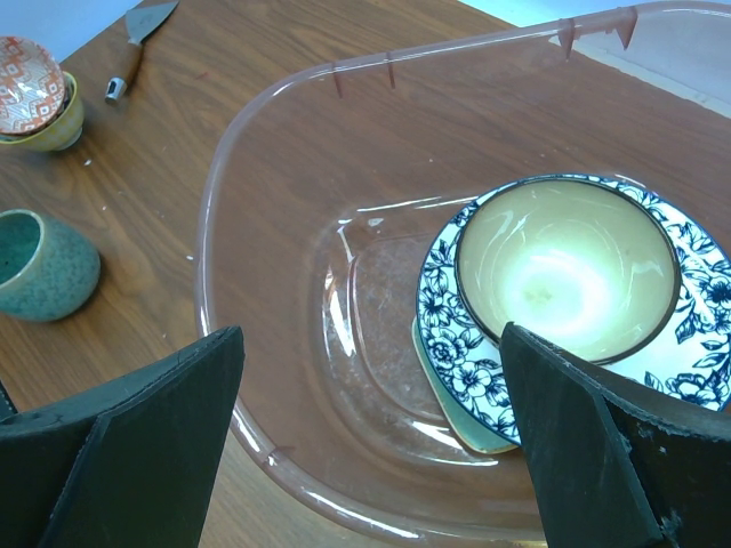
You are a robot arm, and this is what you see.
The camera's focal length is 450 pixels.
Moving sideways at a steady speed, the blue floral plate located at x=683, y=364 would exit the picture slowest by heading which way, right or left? left
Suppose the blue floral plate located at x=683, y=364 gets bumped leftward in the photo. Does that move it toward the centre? yes
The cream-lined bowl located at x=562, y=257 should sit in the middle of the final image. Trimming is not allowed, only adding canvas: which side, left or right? right
